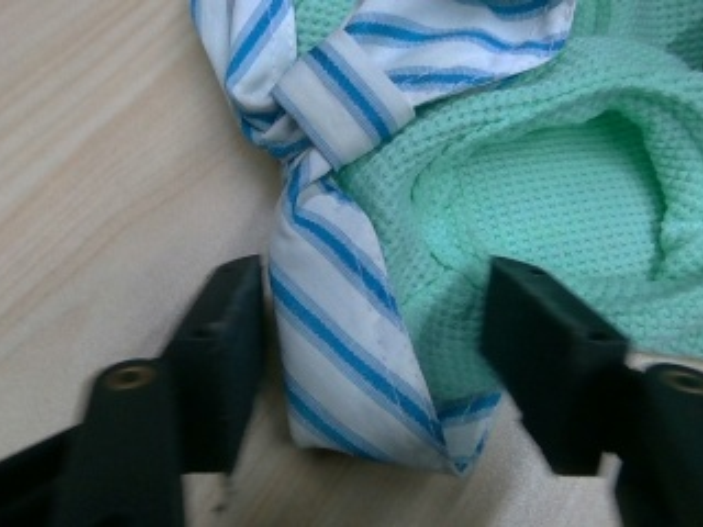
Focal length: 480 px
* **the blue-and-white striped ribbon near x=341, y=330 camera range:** 3 in
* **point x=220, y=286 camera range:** 3 in
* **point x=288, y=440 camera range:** 4 in
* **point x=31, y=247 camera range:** 4 in
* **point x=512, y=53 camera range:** 4 in
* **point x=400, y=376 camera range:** 3 in
